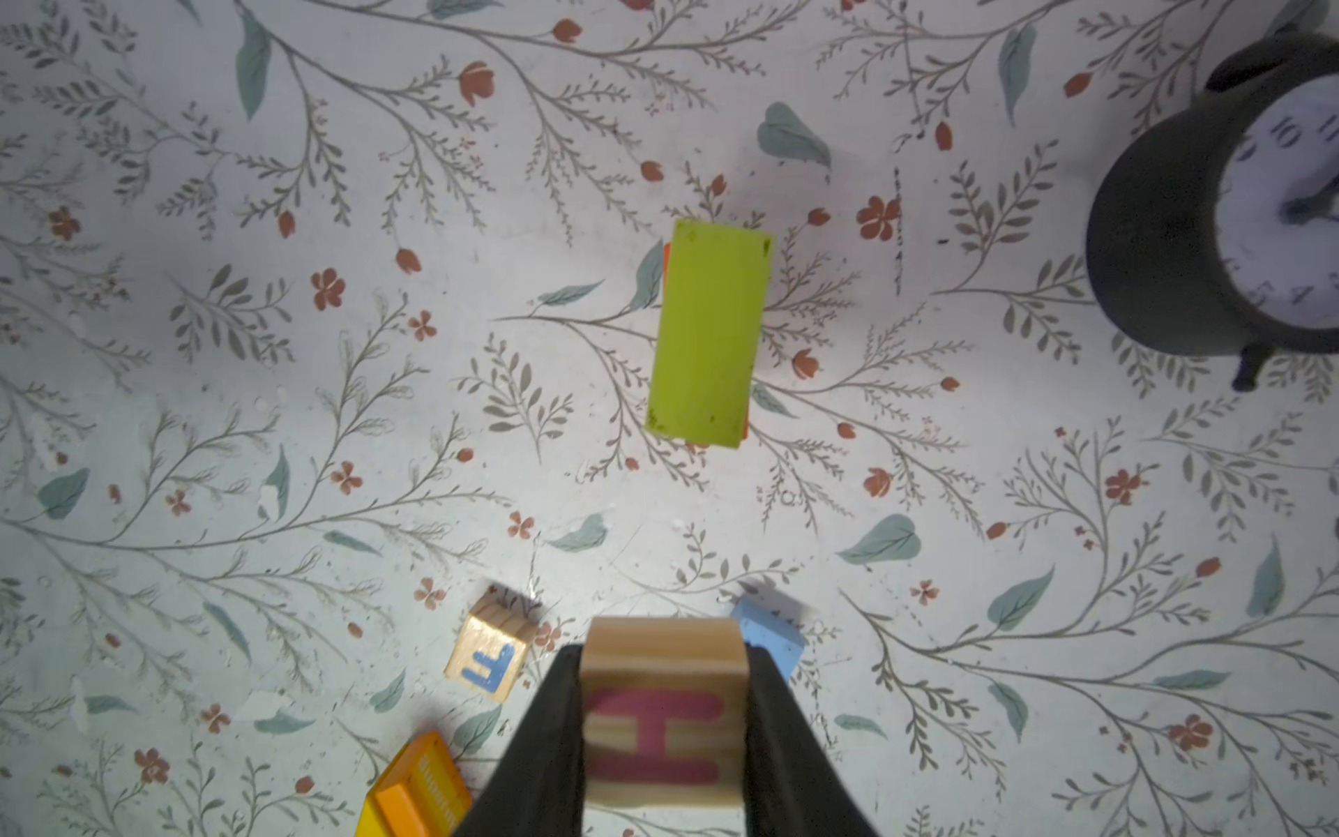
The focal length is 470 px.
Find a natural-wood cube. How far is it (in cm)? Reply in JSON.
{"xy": [495, 640], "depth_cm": 20.3}
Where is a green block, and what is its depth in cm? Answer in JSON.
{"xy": [718, 268], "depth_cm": 13.5}
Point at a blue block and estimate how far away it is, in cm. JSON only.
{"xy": [764, 629], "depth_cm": 19.2}
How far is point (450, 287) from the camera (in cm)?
20.3
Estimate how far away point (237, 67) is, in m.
0.20
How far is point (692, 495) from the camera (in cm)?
20.5
